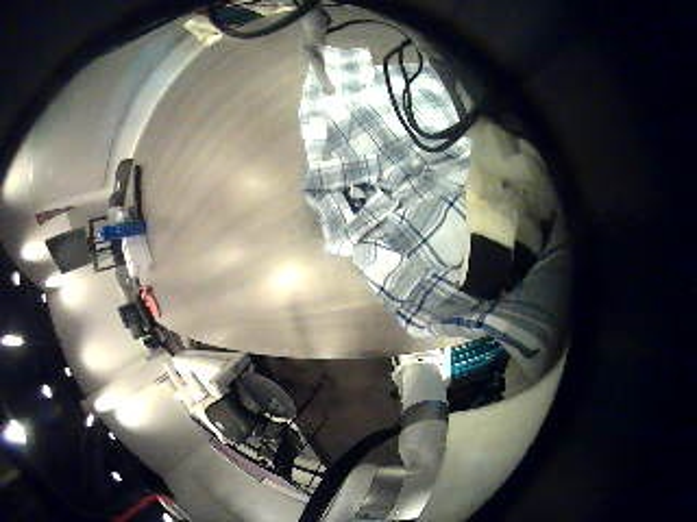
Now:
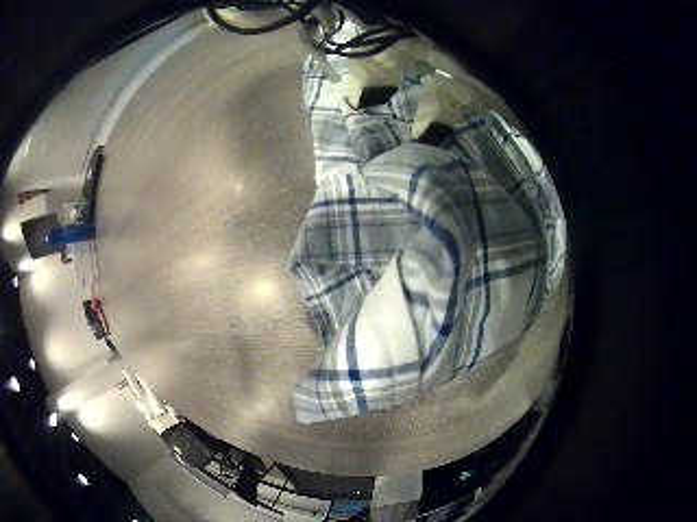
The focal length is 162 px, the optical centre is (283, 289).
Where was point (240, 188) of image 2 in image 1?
[292, 174]
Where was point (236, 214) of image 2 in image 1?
[291, 184]
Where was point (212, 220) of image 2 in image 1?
[279, 189]
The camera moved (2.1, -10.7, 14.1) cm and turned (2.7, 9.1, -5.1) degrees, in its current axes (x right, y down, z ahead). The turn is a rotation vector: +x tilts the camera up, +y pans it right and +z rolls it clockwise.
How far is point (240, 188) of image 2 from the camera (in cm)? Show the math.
Match in image 1: (292, 174)
Lens distortion: too large to triangulate
Depth by eye ≈ 9.2 cm
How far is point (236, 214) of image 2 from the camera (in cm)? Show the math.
Match in image 1: (291, 184)
Lens distortion: too large to triangulate
Depth by eye ≈ 9.8 cm
